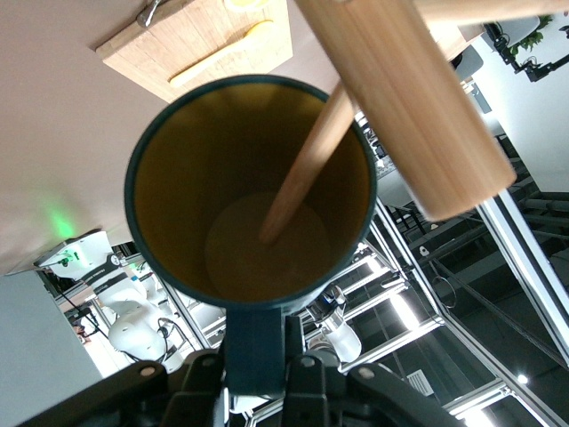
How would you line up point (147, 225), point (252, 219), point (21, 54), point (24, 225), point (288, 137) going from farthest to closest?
1. point (24, 225)
2. point (21, 54)
3. point (252, 219)
4. point (288, 137)
5. point (147, 225)

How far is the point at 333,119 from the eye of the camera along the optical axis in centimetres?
10.3

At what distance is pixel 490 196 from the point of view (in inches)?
3.24

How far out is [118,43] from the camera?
1.266ft

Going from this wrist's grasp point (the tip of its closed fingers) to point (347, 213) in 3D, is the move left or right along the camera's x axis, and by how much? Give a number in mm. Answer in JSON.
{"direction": "right", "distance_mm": 35}

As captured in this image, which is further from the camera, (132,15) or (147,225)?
(132,15)

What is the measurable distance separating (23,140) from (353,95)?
538 mm

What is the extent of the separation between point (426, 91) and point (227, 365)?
99mm

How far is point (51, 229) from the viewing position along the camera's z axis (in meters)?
0.879

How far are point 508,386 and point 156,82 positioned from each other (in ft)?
4.320

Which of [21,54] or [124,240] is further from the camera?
[124,240]

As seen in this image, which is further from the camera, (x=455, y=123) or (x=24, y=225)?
(x=24, y=225)

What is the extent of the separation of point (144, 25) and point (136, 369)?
1.286 feet

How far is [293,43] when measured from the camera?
670 millimetres

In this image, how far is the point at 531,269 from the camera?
512 millimetres

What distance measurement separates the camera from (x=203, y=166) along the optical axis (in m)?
0.143

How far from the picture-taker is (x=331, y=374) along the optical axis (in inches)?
4.62

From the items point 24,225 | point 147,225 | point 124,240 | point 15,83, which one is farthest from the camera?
point 124,240

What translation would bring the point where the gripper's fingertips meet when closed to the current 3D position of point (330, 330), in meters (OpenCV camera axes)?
(0.154, 0.315, 0.984)

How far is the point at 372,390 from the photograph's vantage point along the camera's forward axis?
0.101 m

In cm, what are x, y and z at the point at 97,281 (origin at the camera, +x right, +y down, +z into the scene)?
(-61.3, 20.7, 110.5)

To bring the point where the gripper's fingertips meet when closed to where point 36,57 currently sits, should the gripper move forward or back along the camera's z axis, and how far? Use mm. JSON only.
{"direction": "forward", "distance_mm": 189}

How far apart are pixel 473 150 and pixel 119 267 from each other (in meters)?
1.242

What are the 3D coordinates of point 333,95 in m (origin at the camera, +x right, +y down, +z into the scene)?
(0.014, -0.036, 0.101)

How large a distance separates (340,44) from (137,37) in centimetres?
38.5

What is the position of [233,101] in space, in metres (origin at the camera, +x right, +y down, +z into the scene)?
(-0.019, -0.041, 0.122)

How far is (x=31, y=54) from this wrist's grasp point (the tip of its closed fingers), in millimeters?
382
